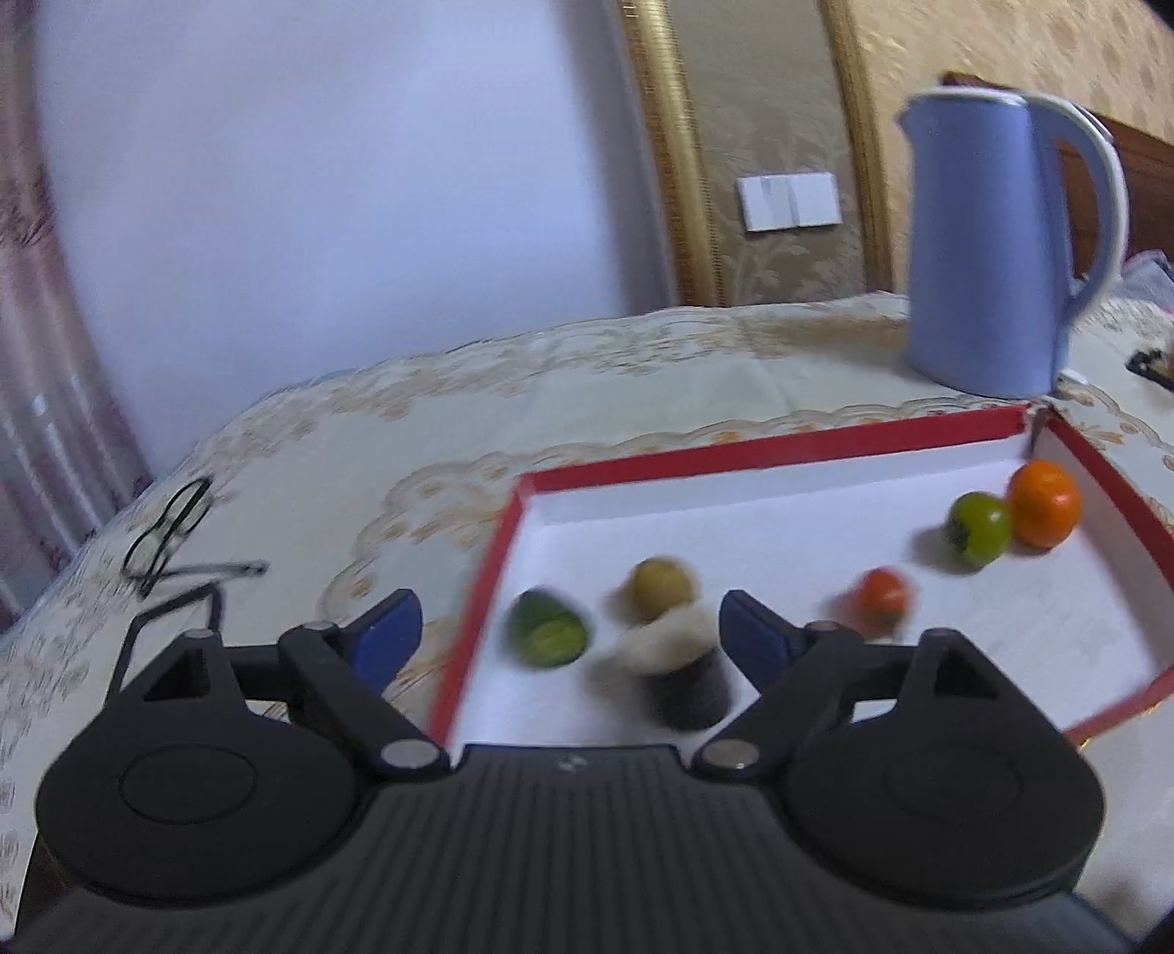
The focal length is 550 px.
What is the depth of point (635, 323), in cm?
60.8
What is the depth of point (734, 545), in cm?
25.5
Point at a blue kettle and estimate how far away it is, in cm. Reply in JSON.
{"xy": [1006, 242], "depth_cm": 26.5}
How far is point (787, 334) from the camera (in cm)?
49.6
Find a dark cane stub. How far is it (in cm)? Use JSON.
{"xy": [683, 676], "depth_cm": 16.4}
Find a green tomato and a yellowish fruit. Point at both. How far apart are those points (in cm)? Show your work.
Green tomato: pixel (980, 528), depth ≈ 18.7 cm
Yellowish fruit: pixel (661, 584), depth ≈ 21.4 cm
Difference across the image ≈ 14.2 cm
Depth difference = 21.4 − 18.7 = 2.7 cm
Straight-line distance = √(difference across the image² + depth difference²) = √(14.2² + 2.7²) = 14.5 cm
